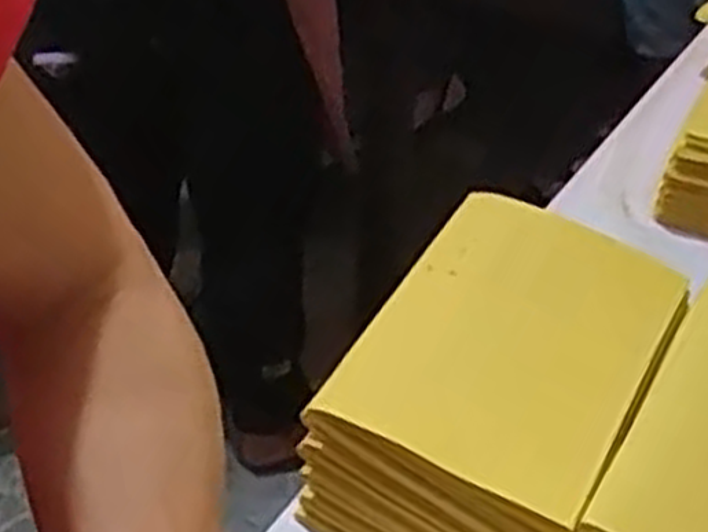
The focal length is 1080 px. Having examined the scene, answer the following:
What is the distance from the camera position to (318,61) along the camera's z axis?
1216 millimetres

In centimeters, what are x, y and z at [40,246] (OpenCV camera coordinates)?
(-9.8, -0.6, 33.2)

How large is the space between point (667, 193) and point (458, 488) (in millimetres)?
307

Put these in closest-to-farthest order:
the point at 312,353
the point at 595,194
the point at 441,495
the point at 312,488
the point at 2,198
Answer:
the point at 2,198, the point at 441,495, the point at 312,488, the point at 595,194, the point at 312,353

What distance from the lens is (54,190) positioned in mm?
338

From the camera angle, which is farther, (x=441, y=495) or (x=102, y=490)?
(x=441, y=495)

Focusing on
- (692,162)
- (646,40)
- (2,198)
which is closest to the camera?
(2,198)

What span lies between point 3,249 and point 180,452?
87 millimetres

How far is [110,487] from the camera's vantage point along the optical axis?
13.23 inches

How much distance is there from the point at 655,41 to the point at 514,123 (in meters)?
0.276

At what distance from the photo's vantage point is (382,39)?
1.915 metres

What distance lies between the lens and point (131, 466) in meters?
0.340

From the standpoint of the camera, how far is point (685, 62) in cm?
78.9

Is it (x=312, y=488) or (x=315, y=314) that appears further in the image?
(x=315, y=314)

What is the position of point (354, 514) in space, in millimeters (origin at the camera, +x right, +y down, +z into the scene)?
(0, 110, 471)

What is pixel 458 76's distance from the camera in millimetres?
1954

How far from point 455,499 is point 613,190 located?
32.1cm

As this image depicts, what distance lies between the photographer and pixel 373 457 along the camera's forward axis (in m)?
0.430

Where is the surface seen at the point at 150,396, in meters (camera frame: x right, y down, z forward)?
(-0.067, 0.043, 0.351)

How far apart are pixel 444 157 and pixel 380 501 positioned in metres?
1.600

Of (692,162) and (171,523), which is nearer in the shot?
(171,523)

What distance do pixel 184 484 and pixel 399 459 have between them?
106mm

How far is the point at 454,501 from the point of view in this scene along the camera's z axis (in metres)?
0.422
